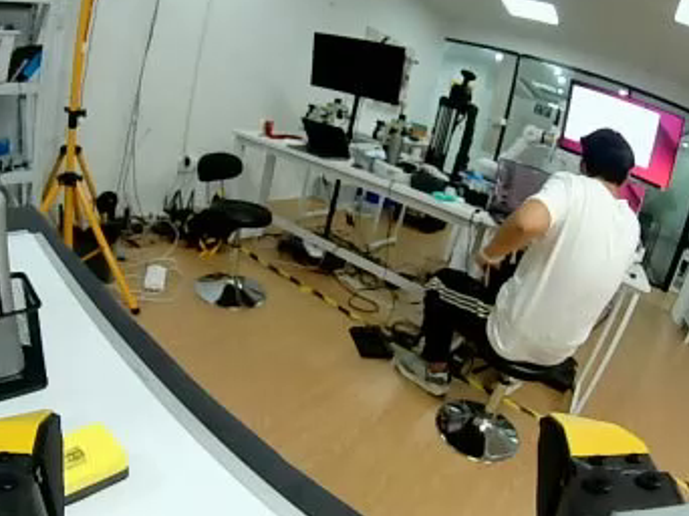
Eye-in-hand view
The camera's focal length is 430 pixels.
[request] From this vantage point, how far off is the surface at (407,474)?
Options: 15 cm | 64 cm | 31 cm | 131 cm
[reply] 131 cm
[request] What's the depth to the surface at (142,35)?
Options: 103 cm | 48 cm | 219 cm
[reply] 219 cm
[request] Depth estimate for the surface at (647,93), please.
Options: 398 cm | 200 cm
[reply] 398 cm
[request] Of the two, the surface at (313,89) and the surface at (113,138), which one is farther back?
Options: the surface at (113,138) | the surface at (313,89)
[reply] the surface at (313,89)
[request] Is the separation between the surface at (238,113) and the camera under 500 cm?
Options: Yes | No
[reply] Yes
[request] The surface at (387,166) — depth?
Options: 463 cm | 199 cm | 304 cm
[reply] 199 cm
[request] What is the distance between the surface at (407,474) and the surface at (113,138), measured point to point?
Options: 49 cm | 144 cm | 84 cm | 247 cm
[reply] 247 cm
